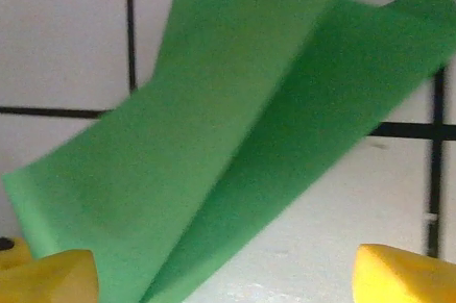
finger alignment to the green paper at column 278, row 71: 0.7 inches to the right, 1.2 inches up
jaw tips to the green paper at column 278, row 71 forward along the gripper's axis: 1.8 inches
